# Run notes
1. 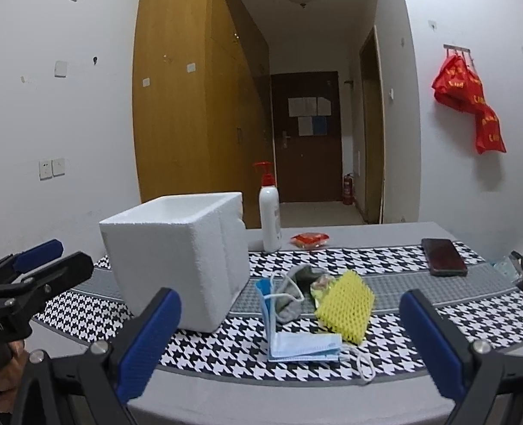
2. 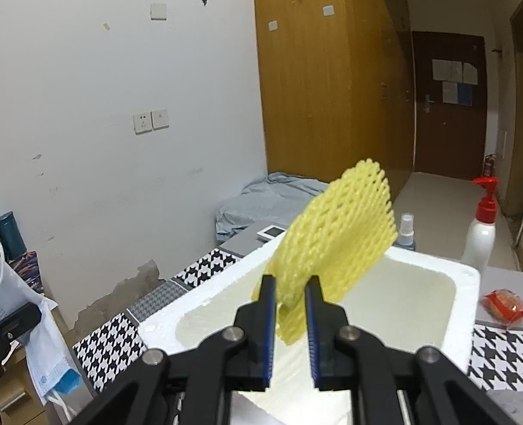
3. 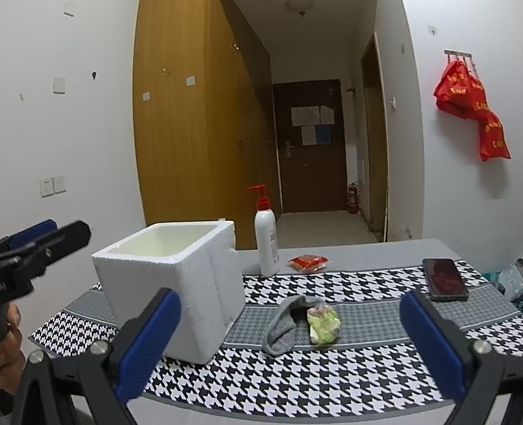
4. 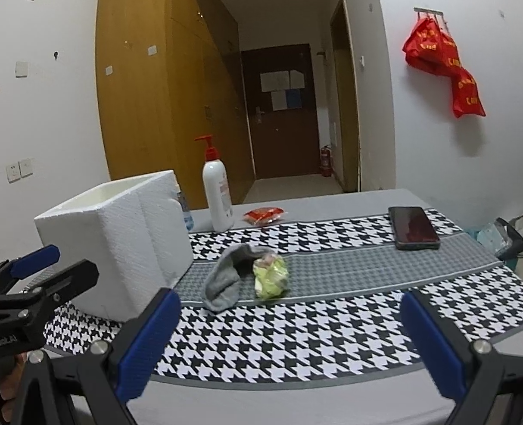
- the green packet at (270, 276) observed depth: 33 centimetres
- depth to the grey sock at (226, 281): 34 centimetres
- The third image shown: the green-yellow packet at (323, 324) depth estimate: 35 centimetres
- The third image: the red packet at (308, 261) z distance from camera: 57 centimetres
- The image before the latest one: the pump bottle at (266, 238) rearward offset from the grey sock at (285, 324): 20 centimetres
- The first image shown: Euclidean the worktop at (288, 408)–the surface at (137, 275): 26 centimetres
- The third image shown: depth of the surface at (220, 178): 181 centimetres
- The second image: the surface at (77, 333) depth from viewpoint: 87 centimetres
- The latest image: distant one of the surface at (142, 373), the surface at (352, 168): The surface at (352, 168)
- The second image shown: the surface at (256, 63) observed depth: 144 centimetres
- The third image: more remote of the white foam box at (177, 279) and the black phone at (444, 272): The black phone
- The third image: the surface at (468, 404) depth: 4 centimetres
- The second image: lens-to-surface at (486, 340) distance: 22 centimetres
